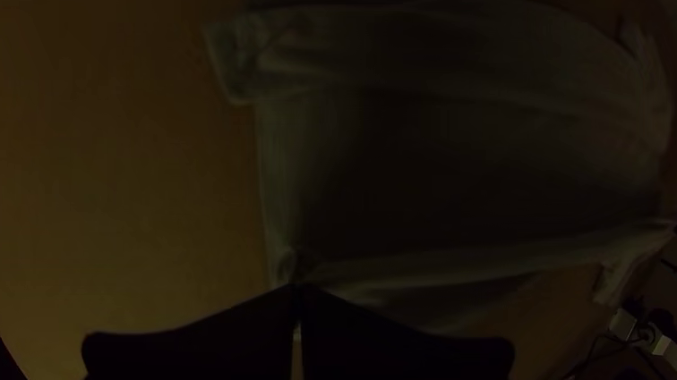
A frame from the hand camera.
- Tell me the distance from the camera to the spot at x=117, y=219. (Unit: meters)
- 0.157 m.
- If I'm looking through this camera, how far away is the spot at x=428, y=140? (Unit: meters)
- 0.169 m.
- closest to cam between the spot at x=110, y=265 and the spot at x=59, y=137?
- The spot at x=59, y=137.
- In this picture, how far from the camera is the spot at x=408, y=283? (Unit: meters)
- 0.188 m.
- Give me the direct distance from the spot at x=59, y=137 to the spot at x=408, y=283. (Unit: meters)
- 0.245 m.
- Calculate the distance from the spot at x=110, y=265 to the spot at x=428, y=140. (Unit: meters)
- 0.216 m.
